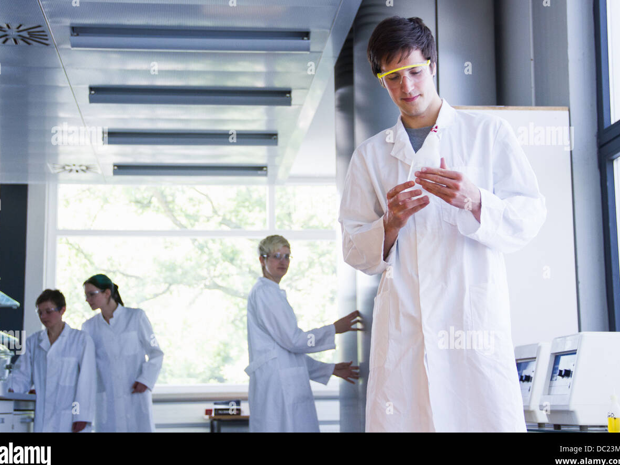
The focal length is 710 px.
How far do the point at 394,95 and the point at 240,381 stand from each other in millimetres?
5880

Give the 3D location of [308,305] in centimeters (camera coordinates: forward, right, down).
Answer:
(741, -2, 76)

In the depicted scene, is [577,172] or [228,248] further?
[228,248]

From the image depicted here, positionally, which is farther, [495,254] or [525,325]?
[525,325]

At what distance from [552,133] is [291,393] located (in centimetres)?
172

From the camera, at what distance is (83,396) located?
4274 millimetres

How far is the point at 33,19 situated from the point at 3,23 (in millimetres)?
162

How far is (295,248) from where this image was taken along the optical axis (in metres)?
7.49

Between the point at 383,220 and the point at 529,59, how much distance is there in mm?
2249

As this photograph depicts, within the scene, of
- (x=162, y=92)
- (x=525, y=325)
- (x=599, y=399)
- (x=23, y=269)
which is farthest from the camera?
(x=23, y=269)

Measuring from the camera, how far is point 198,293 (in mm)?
7268

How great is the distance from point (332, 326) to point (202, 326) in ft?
13.1

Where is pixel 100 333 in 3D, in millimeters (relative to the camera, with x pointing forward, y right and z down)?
(4604, -1351, 650)

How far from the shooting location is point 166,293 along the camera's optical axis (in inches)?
285

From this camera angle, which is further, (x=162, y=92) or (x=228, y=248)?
(x=228, y=248)

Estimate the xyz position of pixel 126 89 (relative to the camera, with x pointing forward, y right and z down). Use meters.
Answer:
(4.08, -1.05, -0.82)

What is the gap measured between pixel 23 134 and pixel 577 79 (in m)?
3.57

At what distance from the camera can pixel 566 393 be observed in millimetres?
2039

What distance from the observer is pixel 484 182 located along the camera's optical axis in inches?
67.9

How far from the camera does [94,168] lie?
18.9ft

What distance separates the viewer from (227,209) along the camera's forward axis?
7407mm

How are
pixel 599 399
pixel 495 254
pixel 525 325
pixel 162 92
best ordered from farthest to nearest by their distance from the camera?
pixel 162 92
pixel 525 325
pixel 599 399
pixel 495 254

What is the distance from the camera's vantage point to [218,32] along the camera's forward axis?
11.4 ft
